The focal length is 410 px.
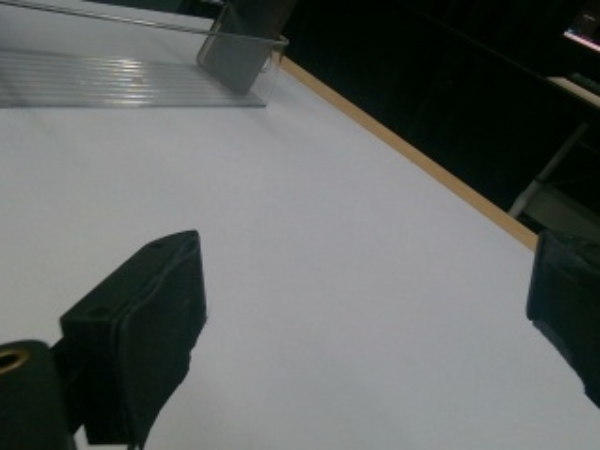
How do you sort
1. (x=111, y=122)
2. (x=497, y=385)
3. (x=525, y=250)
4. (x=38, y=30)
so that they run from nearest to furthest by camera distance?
(x=497, y=385)
(x=38, y=30)
(x=111, y=122)
(x=525, y=250)

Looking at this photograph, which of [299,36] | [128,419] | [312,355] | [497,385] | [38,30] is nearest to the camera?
[128,419]

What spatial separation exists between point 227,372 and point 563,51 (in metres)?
1.677

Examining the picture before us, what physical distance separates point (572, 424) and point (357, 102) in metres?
1.543

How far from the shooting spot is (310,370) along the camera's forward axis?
0.214m

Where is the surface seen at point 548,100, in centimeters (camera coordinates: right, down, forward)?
(62.7, -31.5, 98.0)

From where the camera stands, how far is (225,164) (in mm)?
339

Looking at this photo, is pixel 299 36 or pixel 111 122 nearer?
pixel 111 122

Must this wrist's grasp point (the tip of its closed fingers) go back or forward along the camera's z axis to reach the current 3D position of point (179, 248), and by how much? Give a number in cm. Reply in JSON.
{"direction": "back", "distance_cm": 2.4}

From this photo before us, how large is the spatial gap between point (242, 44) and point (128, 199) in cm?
20.1

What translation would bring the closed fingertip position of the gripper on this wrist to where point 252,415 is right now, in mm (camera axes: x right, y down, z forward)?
(-38, 80, 75)

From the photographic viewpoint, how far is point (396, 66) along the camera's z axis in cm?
150.5

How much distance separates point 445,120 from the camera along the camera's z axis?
1623 mm

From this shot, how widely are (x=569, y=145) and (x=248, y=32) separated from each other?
4.722 ft

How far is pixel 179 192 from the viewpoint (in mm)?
291

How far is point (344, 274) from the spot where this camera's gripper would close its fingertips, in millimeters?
173

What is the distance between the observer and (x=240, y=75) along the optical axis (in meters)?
0.411

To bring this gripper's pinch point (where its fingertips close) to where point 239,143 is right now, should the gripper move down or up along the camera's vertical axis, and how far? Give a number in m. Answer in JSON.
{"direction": "up", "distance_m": 0.080}

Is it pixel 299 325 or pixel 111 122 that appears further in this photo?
pixel 111 122

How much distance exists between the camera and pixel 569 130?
1.418 m

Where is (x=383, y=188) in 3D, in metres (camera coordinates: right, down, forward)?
(0.083, -0.036, 0.400)

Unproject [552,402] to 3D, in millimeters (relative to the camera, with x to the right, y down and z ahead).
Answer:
(163, 115, 251)

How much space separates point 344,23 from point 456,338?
1510mm

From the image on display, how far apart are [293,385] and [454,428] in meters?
0.092

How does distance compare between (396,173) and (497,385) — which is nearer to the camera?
(497,385)

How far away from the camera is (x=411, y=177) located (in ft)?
1.455

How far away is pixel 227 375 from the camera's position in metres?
0.197
